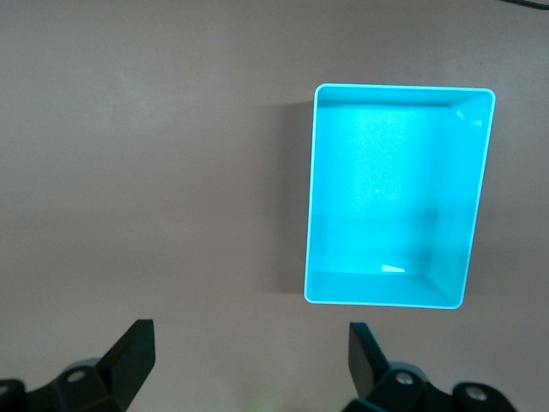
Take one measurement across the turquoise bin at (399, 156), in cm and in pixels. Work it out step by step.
Actual size: about 25.4 cm
Opposite edges: (310, 191), (479, 200)
Size in the image = sqrt((479 - 310)^2 + (200 - 191)^2) = 169 px
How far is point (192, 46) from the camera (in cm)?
53.2
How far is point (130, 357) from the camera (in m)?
0.125
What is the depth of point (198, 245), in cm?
60.3
